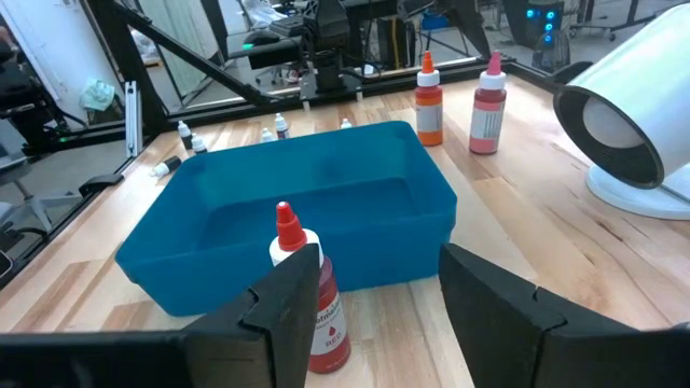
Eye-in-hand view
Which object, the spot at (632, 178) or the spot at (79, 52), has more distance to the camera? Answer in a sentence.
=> In this photo, of the spot at (632, 178) and the spot at (79, 52), the more distant one is the spot at (79, 52).
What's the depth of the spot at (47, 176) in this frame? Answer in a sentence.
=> From the viewpoint of this photo, the spot at (47, 176) is 62.0 centimeters away.
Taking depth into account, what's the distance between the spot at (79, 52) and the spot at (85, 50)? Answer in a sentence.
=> The segment joining the spot at (79, 52) and the spot at (85, 50) has a length of 8.1 centimeters.
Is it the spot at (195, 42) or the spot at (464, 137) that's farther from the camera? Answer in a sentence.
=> Of the spot at (195, 42) and the spot at (464, 137), the one farther from the camera is the spot at (195, 42).
